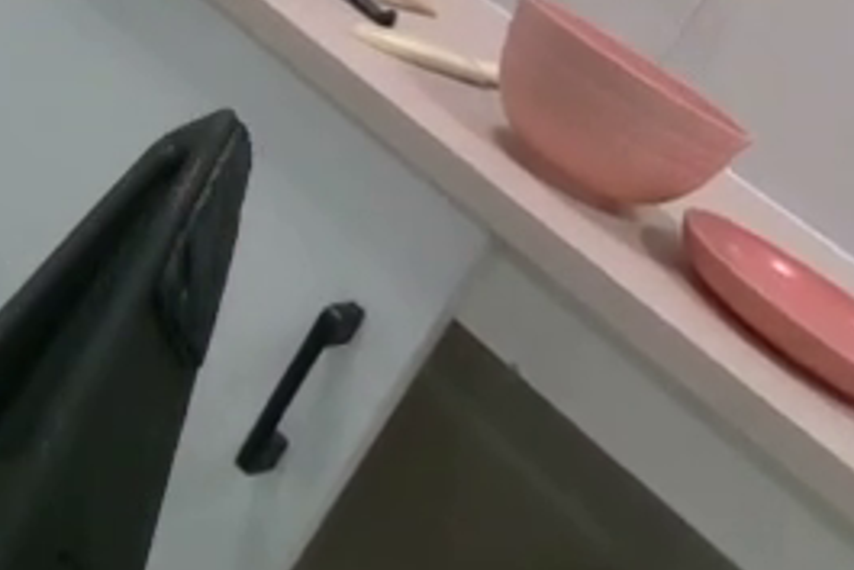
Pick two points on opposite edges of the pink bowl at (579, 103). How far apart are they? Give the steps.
Real span ≈ 12.0 cm
Opposite edges: (504, 55), (703, 182)
Apparent span = √((703 − 504)² + (182 − 55)²) = 236 px
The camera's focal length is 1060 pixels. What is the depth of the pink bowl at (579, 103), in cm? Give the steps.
Distance from the camera = focal length × real span / apparent span = 1060 × 12.0 / 236 = 53.9 cm
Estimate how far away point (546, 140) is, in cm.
52.9
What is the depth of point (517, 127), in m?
0.547
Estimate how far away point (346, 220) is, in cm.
52.1
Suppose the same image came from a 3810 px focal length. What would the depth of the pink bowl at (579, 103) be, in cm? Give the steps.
Distance from the camera = focal length × real span / apparent span = 3810 × 12.0 / 236 = 193.7 cm
